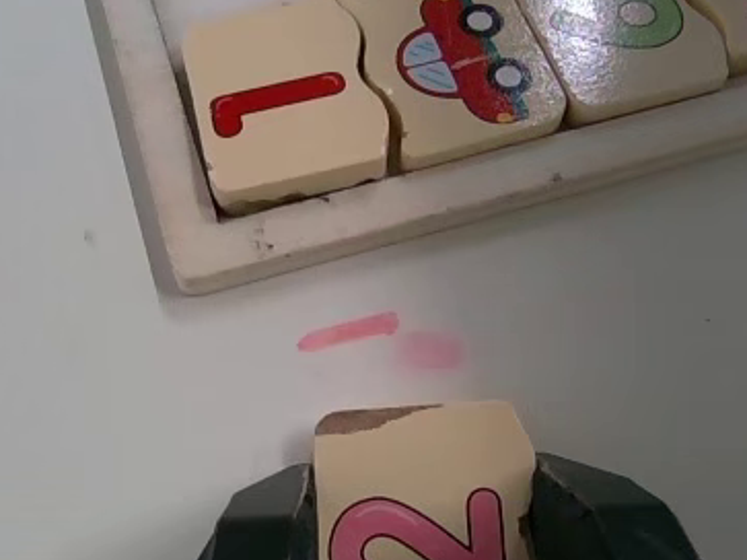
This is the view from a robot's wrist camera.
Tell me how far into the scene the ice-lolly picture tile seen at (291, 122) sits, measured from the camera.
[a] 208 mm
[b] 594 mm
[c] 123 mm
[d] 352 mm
[c]
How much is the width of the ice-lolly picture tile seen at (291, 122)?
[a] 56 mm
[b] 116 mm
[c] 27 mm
[c]
